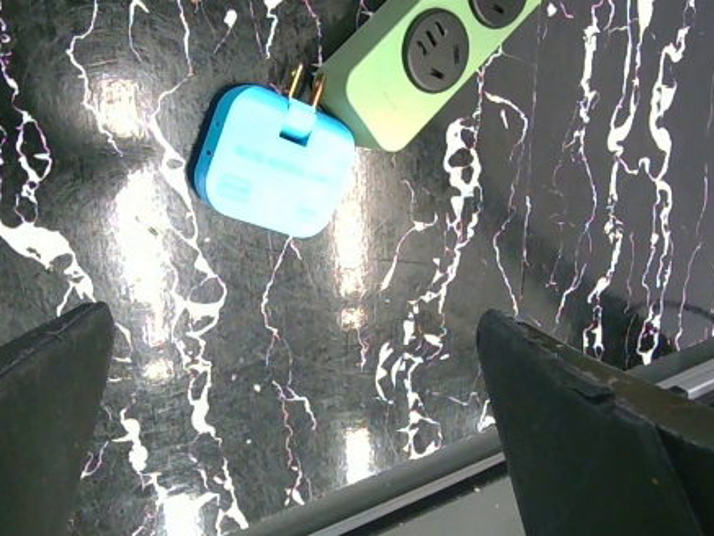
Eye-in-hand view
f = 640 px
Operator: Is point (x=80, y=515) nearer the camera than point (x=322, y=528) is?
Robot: yes
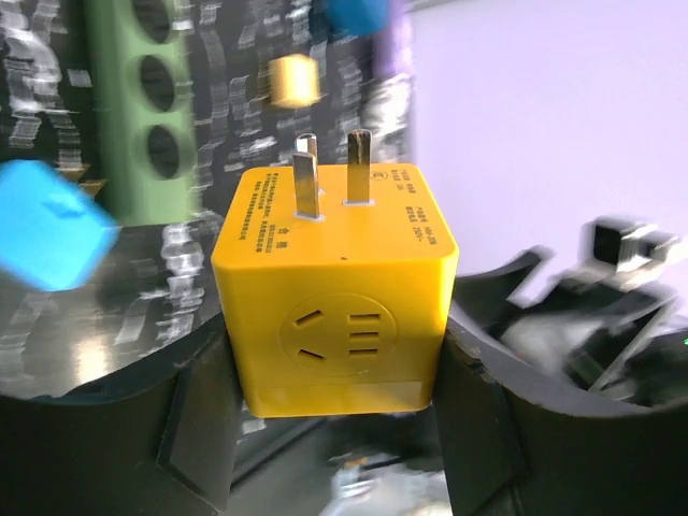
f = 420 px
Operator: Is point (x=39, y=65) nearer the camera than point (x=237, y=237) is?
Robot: no
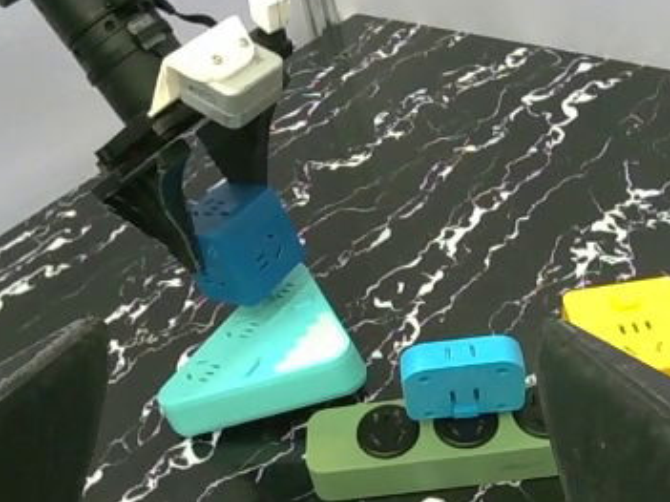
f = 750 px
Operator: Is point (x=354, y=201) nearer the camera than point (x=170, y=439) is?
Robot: no
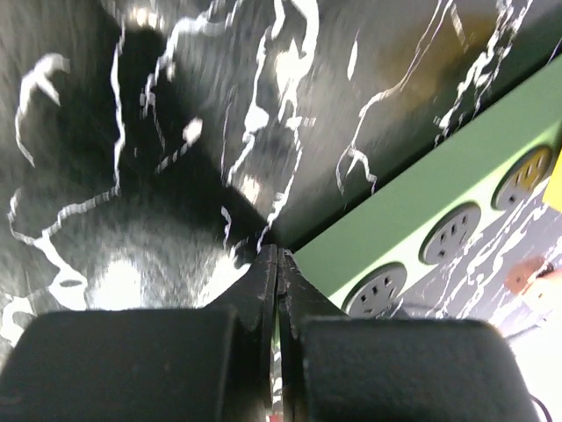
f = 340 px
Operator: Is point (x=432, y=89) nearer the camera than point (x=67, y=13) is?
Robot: no
